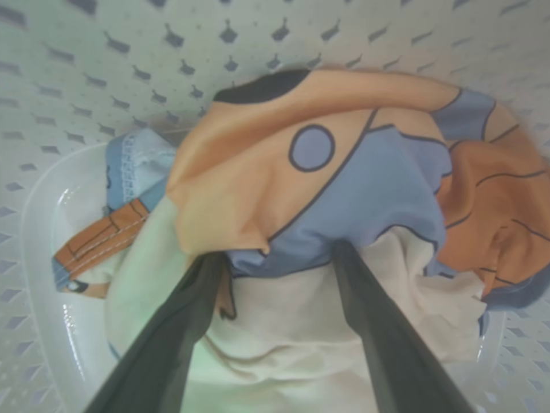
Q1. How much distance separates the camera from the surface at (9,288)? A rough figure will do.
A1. The depth is 11 cm.

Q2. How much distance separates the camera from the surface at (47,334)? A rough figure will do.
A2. The depth is 12 cm.

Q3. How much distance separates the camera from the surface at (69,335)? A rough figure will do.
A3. The depth is 13 cm.

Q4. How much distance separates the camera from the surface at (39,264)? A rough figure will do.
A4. The depth is 11 cm.

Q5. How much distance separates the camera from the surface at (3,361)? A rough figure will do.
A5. The depth is 11 cm.

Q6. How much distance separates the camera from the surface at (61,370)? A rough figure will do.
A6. The depth is 12 cm.

